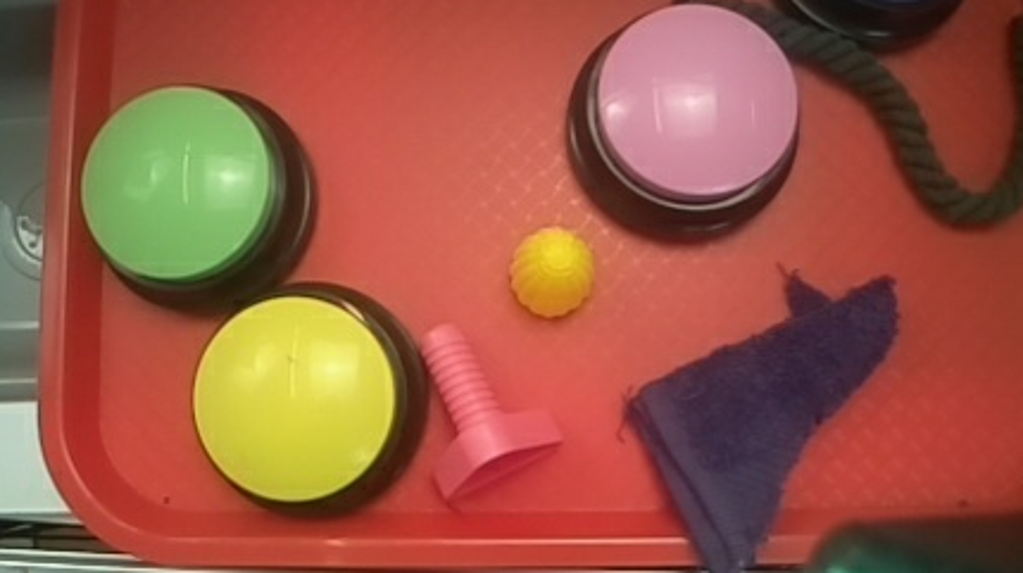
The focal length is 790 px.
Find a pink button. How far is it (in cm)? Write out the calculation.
Position in the image: (695, 84)
Edges: (598, 103), (798, 103)
Apparent span = 798 − 598 = 200 px
True span ≈ 7.1 cm
Distance from the camera = focal length × true span ÷ apparent span = 790 × 7.1 ÷ 200 = 28.0 cm
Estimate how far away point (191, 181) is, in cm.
27.5
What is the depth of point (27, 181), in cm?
30.8
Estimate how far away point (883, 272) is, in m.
0.30
